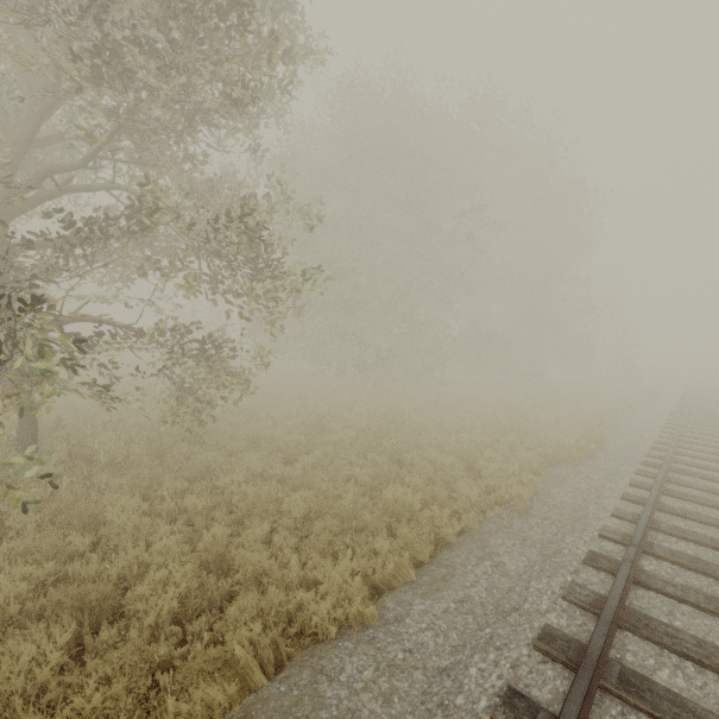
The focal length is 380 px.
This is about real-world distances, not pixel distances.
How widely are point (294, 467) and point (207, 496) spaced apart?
2346 mm

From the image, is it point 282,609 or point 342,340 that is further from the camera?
point 342,340

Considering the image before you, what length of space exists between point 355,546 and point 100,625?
11.2 ft

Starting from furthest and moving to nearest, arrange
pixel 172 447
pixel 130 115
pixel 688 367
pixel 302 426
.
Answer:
pixel 688 367, pixel 302 426, pixel 172 447, pixel 130 115

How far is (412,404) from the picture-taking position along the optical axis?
53.2ft

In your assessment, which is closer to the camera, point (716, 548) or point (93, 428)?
point (716, 548)

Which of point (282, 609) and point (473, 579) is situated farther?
point (473, 579)

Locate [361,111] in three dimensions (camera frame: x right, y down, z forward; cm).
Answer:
(12, -1165, 1811)

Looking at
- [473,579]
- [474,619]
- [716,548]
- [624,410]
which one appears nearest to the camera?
[474,619]

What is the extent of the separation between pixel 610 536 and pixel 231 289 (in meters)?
8.42

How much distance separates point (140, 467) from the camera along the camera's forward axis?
8.11 metres

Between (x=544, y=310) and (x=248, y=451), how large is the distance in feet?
77.3

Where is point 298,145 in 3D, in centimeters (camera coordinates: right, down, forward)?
(-323, -1143, 2061)

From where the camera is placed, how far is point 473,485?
805 cm

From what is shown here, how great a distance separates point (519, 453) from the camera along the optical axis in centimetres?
1090

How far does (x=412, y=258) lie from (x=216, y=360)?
1275cm

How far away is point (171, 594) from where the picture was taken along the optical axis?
13.9 ft

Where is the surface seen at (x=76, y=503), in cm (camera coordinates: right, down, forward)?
(-474, 242, 634)

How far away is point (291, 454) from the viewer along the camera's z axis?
9899mm

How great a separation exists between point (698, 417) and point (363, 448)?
1556cm

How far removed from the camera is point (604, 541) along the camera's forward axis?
5.74 metres

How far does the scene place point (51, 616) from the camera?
13.8 feet
